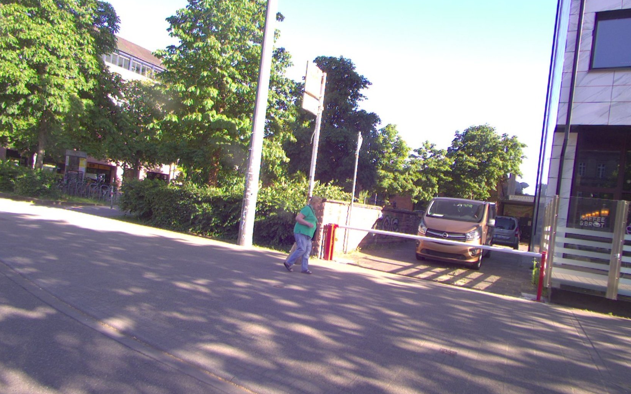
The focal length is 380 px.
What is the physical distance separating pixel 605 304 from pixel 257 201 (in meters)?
8.89

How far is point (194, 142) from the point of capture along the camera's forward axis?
14189 millimetres

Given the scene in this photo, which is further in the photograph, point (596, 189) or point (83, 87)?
point (83, 87)

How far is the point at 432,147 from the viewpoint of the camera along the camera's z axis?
35307mm

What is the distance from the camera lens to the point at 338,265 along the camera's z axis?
9.36 m

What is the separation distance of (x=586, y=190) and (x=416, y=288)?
7481 millimetres

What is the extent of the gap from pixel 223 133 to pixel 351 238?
6.07 m

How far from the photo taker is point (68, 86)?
18.5 metres

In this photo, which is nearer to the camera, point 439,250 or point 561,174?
point 439,250

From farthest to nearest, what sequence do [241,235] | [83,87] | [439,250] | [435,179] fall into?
1. [435,179]
2. [83,87]
3. [241,235]
4. [439,250]

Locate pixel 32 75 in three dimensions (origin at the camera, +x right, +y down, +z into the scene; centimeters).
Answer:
(-1306, -538, 1816)

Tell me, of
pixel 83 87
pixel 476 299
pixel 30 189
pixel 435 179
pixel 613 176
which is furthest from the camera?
pixel 435 179

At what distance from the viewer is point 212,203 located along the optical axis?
47.1ft

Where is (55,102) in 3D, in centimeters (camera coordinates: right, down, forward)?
(-1213, -421, 1826)

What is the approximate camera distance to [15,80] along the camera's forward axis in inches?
694

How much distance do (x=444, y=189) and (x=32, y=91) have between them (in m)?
30.4

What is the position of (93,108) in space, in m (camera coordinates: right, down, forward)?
(-11.47, -4.38, 20.11)

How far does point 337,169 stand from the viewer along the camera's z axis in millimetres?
22635

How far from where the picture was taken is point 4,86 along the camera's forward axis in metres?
18.0

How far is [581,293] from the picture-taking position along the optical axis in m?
7.20

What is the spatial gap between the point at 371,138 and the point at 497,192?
2001cm

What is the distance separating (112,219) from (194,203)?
3.92m

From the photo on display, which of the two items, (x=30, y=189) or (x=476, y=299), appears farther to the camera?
(x=30, y=189)
